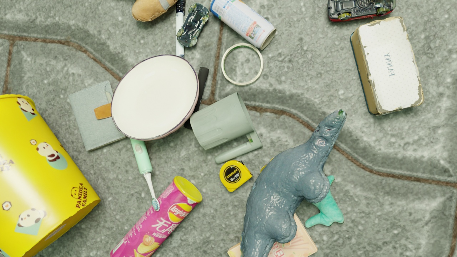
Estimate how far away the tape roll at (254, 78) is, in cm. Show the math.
Endpoints: (242, 42), (242, 86)
True size: about 8.9 cm
Size in pixels = 86 - 42 = 44 px
Focal length: about 330 px
Depth = focal length * true size / size in pixels = 330 * 8.9 / 44 = 66.8 cm
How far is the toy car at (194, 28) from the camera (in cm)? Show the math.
Endpoints: (202, 5), (183, 45)
True size: about 9.2 cm
Size in pixels = sqrt((202 - 183)^2 + (45 - 5)^2) = 44 px
Depth = focal length * true size / size in pixels = 330 * 9.2 / 44 = 69.0 cm
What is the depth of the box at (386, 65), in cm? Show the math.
Endpoints: (375, 20), (398, 110)
True size: about 17.1 cm
Size in pixels = sqrt((398 - 375)^2 + (110 - 20)^2) = 93 px
Depth = focal length * true size / size in pixels = 330 * 17.1 / 93 = 60.7 cm
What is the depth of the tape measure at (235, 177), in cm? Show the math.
Endpoints: (222, 183), (245, 165)
True size: about 5.9 cm
Size in pixels = sqrt((245 - 222)^2 + (183 - 165)^2) = 29 px
Depth = focal length * true size / size in pixels = 330 * 5.9 / 29 = 67.1 cm
